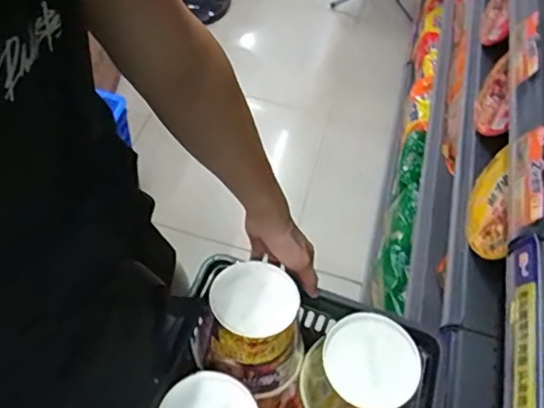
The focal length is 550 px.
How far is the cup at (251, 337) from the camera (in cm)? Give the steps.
Edges: (255, 260), (255, 398)
True size ≈ 16.4 cm
Size in pixels = 398 - 260 = 138 px
Depth = focal length × true size / size in pixels = 550 × 16.4 / 138 = 65.4 cm
